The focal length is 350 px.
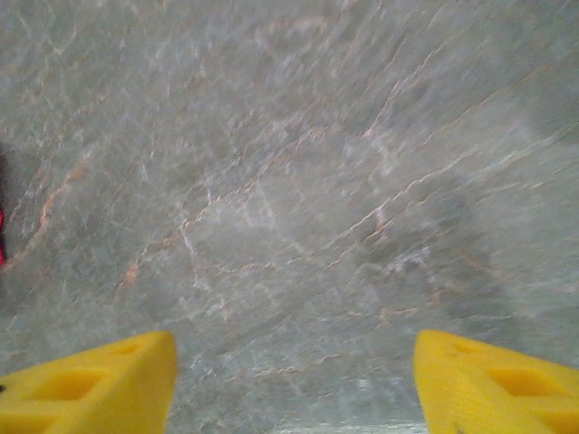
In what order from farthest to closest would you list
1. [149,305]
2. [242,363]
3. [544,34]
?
[149,305]
[242,363]
[544,34]

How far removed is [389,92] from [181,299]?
0.196 meters

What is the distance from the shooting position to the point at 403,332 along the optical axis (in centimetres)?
19.6

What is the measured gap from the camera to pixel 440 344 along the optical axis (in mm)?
79

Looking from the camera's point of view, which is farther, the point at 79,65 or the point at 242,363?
the point at 79,65

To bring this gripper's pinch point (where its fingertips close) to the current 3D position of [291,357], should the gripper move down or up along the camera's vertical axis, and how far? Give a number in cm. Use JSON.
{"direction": "down", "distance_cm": 5.6}

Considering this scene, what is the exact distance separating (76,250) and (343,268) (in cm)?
23.2

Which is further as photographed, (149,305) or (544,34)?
(149,305)

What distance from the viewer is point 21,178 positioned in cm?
32.4

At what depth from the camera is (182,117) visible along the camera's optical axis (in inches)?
9.80

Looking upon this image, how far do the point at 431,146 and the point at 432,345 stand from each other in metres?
0.131

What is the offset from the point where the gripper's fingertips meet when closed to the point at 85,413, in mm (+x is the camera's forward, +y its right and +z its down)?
(-37, -34, -3)

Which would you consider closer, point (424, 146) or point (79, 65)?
point (424, 146)

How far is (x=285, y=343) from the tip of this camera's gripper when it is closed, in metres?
0.140

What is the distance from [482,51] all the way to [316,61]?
8.8 centimetres

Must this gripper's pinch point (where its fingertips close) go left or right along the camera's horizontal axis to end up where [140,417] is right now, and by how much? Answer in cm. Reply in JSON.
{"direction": "left", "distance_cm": 3.3}

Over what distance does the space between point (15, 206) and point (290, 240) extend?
0.281 meters

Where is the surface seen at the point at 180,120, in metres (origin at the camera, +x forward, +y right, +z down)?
(0.250, -0.080, -0.066)

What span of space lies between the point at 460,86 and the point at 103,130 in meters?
0.257

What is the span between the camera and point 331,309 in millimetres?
212

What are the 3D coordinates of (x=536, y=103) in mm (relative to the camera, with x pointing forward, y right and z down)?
(167, 116, -53)

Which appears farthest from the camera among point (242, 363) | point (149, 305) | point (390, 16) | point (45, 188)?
point (45, 188)

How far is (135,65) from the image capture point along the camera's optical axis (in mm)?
264

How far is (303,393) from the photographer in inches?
8.74

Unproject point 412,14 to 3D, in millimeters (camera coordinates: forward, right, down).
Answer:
(187, 64, -106)

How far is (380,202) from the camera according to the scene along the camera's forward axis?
0.198 metres

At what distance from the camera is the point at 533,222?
17.0cm
